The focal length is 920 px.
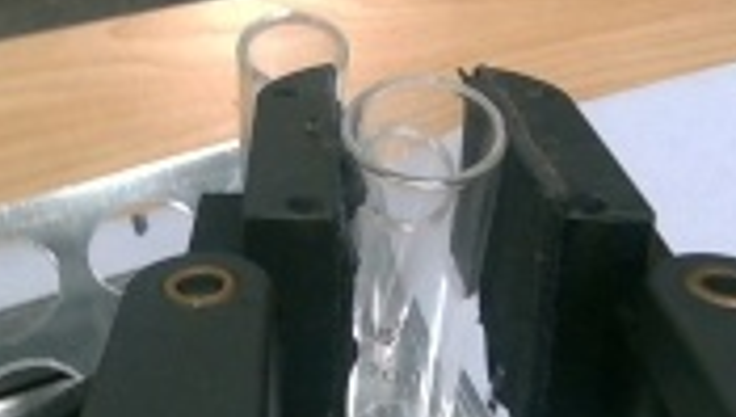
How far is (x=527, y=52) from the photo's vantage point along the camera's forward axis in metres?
0.322

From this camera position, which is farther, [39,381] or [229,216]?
[39,381]

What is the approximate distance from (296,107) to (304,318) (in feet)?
0.086

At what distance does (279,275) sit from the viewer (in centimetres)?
8.3

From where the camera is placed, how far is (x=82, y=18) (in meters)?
1.274

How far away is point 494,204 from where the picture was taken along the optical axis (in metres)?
0.096

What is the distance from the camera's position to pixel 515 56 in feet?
1.050

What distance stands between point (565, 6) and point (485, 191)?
0.265 meters

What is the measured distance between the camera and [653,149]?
0.890ft

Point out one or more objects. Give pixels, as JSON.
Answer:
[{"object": "clear glass test tube", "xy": [418, 280]}]

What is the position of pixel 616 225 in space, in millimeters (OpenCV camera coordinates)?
(21, 1, 81)

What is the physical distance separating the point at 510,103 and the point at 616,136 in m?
0.182

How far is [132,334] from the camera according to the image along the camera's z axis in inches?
2.72

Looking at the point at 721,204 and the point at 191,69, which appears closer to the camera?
the point at 721,204

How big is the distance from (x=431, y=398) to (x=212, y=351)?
0.041m

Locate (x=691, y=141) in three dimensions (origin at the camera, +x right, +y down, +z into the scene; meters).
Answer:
(0.095, -0.020, 0.274)

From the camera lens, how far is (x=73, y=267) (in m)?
0.143
